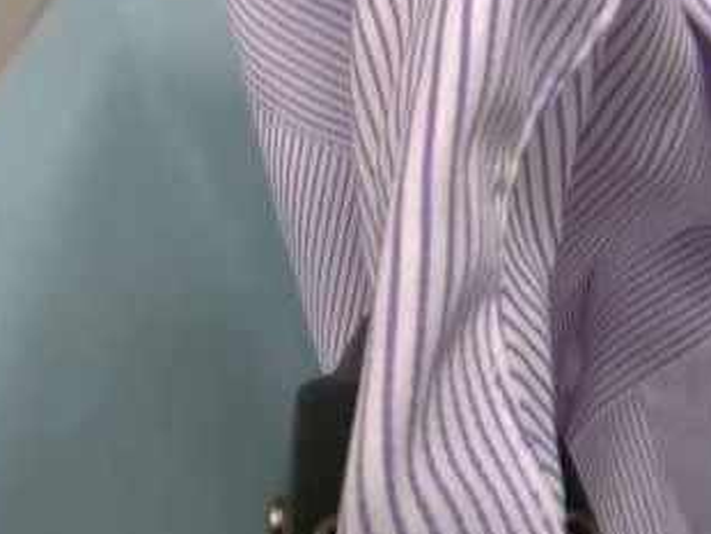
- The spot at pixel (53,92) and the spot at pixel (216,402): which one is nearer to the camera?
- The spot at pixel (53,92)
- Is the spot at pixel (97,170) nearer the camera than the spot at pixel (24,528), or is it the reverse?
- The spot at pixel (24,528)
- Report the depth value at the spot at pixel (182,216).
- 0.658 meters
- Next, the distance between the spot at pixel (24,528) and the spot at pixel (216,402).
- 0.242 meters
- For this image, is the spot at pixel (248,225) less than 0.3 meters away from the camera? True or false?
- False
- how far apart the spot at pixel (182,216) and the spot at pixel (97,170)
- 0.097 meters
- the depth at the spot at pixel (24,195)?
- 0.524 meters
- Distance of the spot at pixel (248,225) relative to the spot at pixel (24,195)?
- 0.224 meters
